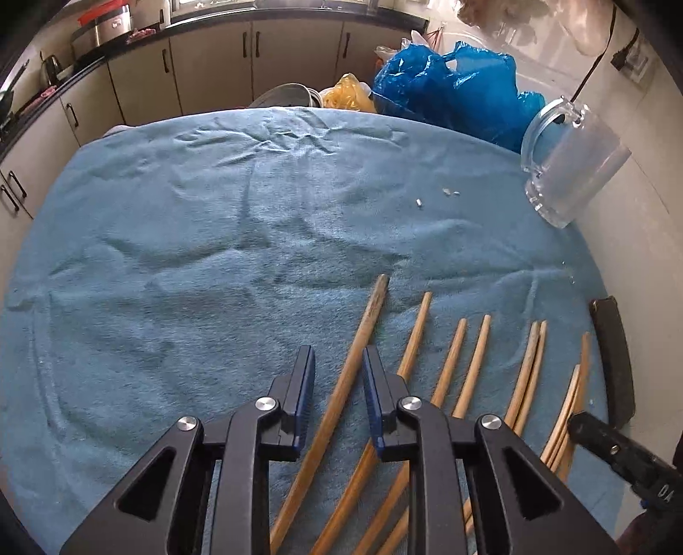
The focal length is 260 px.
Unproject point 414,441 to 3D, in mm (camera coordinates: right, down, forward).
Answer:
(23, 47, 67)

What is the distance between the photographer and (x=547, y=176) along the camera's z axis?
0.700 ft

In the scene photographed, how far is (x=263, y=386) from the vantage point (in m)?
0.121

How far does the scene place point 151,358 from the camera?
11.4cm

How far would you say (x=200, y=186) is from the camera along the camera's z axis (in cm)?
17.1

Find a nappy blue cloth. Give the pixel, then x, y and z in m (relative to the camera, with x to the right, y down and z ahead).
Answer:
(213,239), at (-0.081, -0.029, 0.153)

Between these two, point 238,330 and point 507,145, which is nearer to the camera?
point 238,330

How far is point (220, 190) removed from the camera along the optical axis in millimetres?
171

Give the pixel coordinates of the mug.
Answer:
[571,165]

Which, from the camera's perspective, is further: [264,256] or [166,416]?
[264,256]

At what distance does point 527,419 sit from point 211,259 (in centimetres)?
23.8

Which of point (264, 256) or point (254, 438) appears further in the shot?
point (264, 256)

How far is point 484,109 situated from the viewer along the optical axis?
0.343m

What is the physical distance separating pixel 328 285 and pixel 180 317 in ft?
0.290

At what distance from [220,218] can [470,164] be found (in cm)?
25.7

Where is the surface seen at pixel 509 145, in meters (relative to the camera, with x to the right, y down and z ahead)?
(0.318, -0.261, 0.361)

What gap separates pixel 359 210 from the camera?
181 mm

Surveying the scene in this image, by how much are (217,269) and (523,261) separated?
241 millimetres

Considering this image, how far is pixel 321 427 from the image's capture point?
115mm
